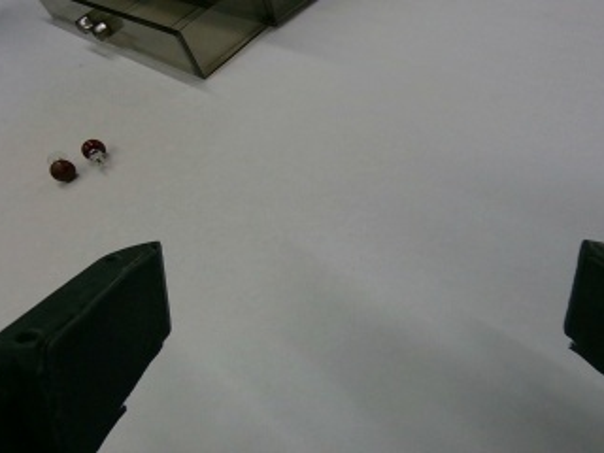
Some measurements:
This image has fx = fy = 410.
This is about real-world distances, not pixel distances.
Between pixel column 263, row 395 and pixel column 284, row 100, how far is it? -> Approx. 15.0cm.
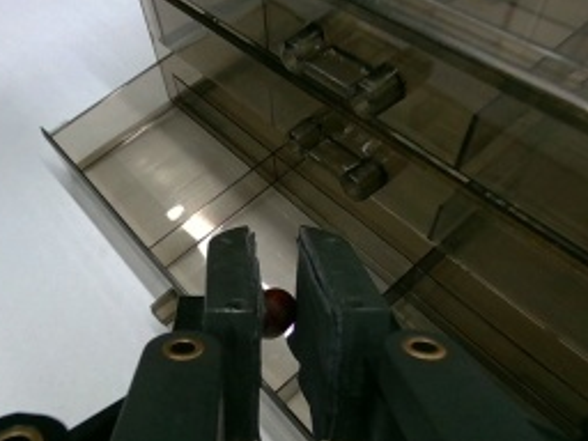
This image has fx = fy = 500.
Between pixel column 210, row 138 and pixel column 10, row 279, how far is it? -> Approx. 11.1cm.
